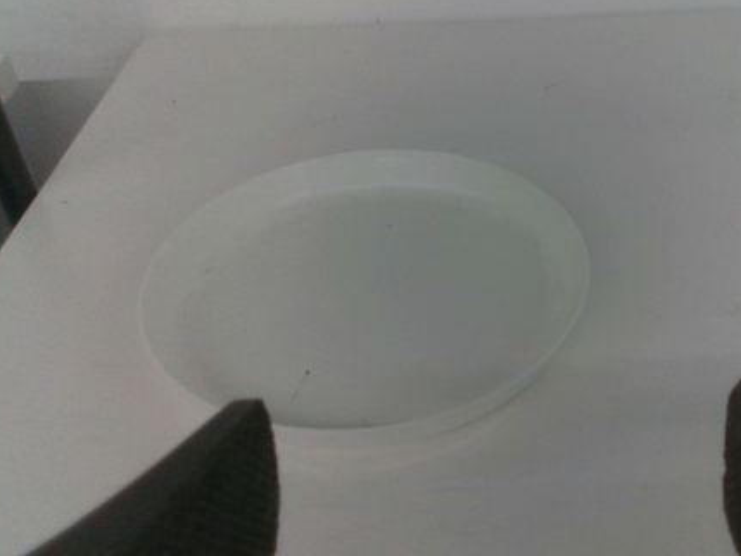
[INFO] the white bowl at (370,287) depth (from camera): 34.7cm
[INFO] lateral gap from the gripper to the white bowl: left by 5.3cm
